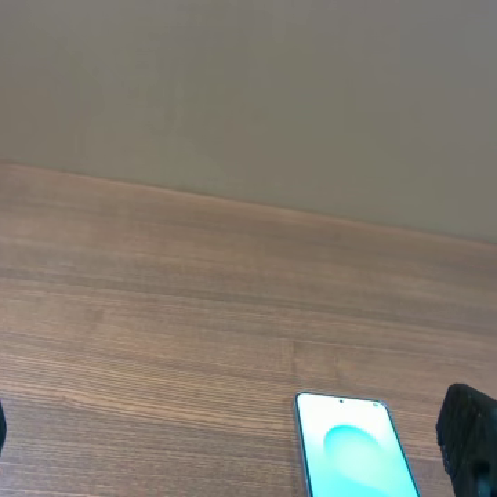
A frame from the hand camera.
distance gripper fingertips→the phone at column 356, row 467 in millimeters? No need to be exact.
=> Approximately 226 mm.
